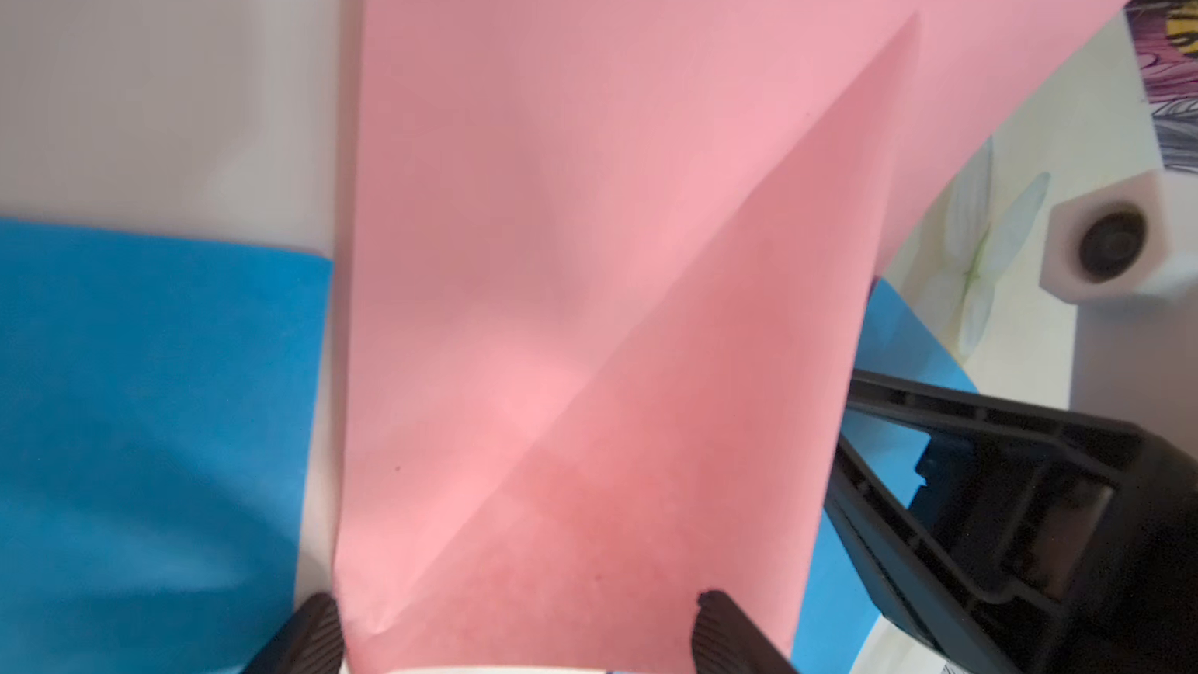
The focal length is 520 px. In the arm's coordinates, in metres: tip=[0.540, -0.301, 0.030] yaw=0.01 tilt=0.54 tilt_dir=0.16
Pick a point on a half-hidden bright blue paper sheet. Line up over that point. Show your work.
Half-hidden bright blue paper sheet: at (55, 390)
Spot straight below the gripper: (498, 582)
Error right in the image ≈ -0.055 m
Error up in the image ≈ 0.054 m
Image right, in the arm's axes = (cos(yaw), sin(yaw)) = (cos(0.01), sin(0.01)) = (1.000, 0.010)
Image up, in the arm's axes = (-sin(yaw), cos(yaw)) = (-0.010, 1.000)
Move = error right × image right + error up × image up = -0.055 × (1.000, 0.010) + 0.054 × (-0.010, 1.000) = (-0.056, 0.053) m
Target = tip + move = (0.540, -0.301) + (-0.056, 0.053) = (0.484, -0.248) m
Distance to move = √((-0.056)² + 0.053²) = 0.077 m
Lined up before the move (within 0.02 m)? 0.077 ≥ 0.02, so no
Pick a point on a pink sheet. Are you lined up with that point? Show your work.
Pink sheet: at (687, 82)
Spot straight below the gripper: (498, 582)
Error right in the image ≈ 0.034 m
Error up in the image ≈ 0.086 m
Image right, in the arm's axes = (cos(yaw), sin(yaw)) = (cos(0.01), sin(0.01)) = (1.000, 0.010)
Image up, in the arm's axes = (-sin(yaw), cos(yaw)) = (-0.010, 1.000)
Move = error right × image right + error up × image up = 0.034 × (1.000, 0.010) + 0.086 × (-0.010, 1.000) = (0.033, 0.086) m
Target = tip + move = (0.540, -0.301) + (0.033, 0.086) = (0.573, -0.215) m
Distance to move = √(0.033² + 0.086²) = 0.092 m
Lined up (within 0.02 m)? 0.092 ≥ 0.02, so no
